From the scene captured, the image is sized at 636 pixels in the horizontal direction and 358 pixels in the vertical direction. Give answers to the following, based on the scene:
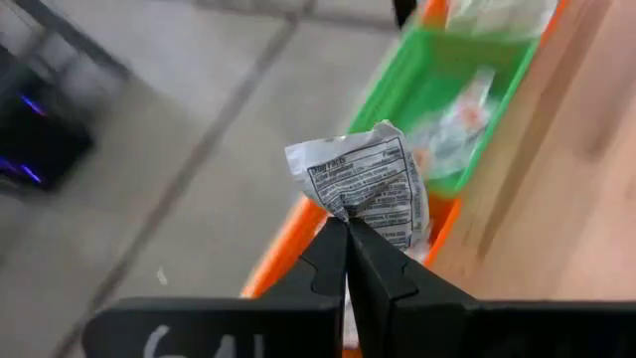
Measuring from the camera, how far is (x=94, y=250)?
1867 mm

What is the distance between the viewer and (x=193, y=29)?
2.432 metres

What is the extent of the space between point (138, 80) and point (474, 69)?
2762 millimetres

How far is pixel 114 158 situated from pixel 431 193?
245.0cm

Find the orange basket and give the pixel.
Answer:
(297, 248)

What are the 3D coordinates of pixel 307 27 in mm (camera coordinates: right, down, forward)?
(-72, -895, 1858)

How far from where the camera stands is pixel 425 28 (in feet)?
1.003

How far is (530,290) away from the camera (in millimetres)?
237

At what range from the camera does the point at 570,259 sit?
0.770 feet

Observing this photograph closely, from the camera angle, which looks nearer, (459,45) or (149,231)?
(459,45)

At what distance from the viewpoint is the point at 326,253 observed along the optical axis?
0.078 m

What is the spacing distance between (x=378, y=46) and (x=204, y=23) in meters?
1.518

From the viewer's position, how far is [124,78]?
8.483ft

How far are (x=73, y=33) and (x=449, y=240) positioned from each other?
283.8 centimetres

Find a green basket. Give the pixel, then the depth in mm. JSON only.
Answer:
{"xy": [452, 89], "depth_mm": 327}

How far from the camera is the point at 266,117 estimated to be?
1.699 meters

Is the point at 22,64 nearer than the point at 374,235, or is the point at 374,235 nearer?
the point at 374,235

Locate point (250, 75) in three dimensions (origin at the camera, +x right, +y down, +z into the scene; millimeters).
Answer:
(-409, -632, 1902)
